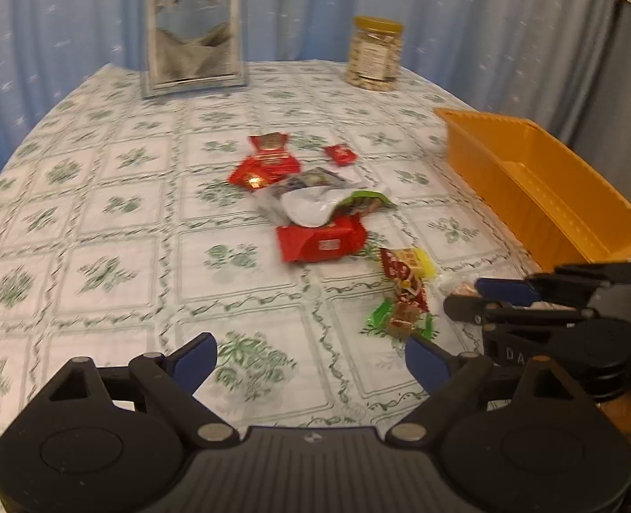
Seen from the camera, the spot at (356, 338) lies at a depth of 205 millimetres.
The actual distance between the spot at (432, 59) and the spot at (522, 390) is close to 1057 millimetres.
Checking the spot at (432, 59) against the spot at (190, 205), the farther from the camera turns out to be the spot at (432, 59).
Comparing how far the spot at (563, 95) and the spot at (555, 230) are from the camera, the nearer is the spot at (555, 230).
